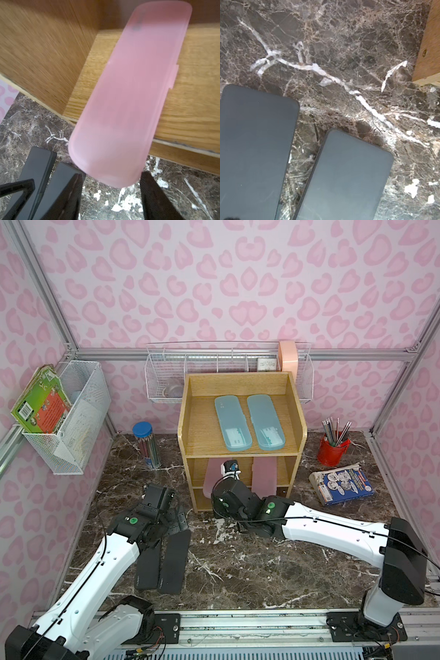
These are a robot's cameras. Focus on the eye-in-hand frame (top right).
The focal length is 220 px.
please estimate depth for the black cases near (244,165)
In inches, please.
approximately 7.7 in

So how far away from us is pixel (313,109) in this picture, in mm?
approximately 226 mm

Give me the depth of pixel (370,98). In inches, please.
approximately 9.0 in

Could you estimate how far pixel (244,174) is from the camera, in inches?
approximately 7.7 in

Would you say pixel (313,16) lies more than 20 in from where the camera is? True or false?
false

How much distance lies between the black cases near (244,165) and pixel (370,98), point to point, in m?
approximately 0.133 m

